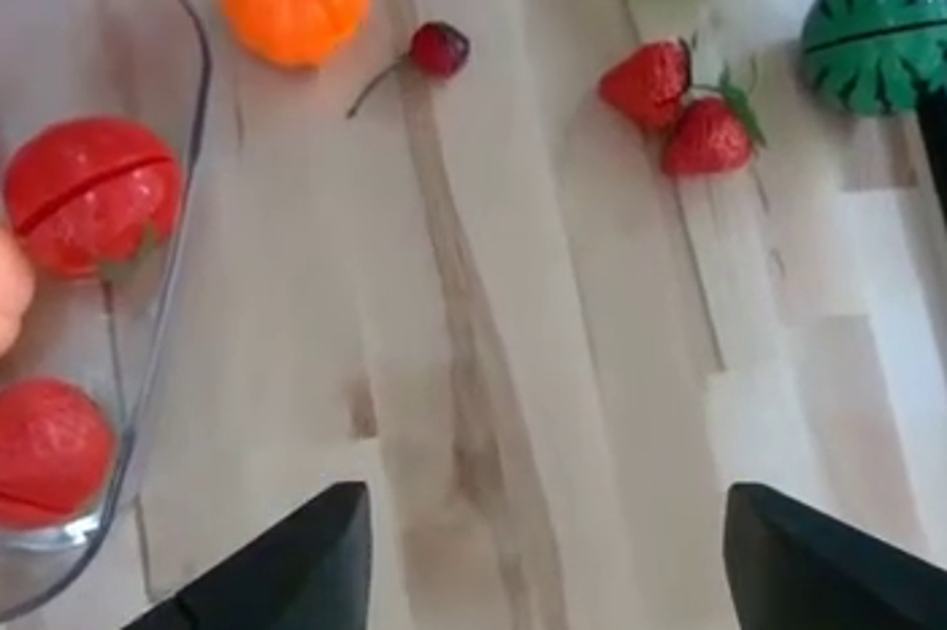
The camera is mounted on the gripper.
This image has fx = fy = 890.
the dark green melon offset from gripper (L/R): Right: 0.145 m
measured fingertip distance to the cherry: 0.272 m
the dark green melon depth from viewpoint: 0.348 m
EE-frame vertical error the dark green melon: Up: 0.058 m
